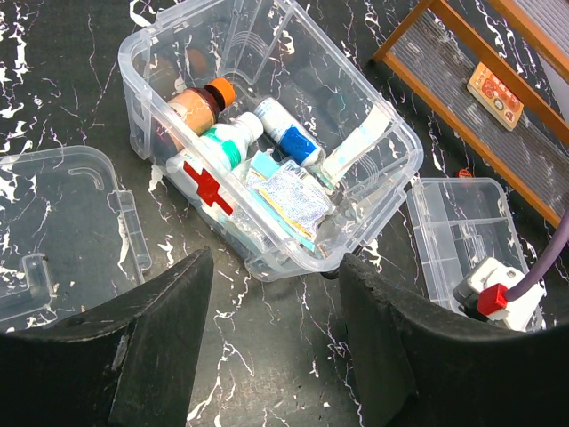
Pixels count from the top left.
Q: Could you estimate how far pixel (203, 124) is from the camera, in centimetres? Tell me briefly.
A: The estimated depth of pixel (203, 124) from the camera is 33.1 cm.
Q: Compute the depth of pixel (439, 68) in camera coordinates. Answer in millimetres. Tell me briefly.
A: Looking through the camera, pixel (439, 68) is about 535 mm away.
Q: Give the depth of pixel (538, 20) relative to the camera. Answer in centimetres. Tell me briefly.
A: The distance between the lens and pixel (538, 20) is 37.1 cm.
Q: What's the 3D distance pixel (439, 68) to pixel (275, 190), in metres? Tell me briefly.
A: From pixel (439, 68) to pixel (275, 190) it is 0.383 m.
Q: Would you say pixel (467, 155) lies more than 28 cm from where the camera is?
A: yes
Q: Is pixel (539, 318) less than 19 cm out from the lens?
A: no
